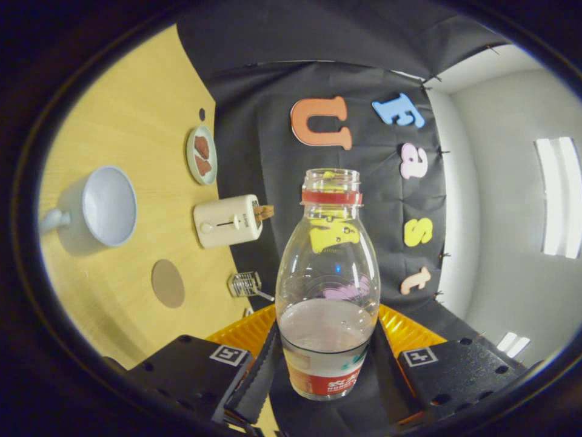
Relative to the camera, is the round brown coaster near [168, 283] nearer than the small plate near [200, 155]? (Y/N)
Y
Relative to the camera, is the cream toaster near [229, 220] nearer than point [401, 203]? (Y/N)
Y
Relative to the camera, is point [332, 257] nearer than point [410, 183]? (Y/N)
Y
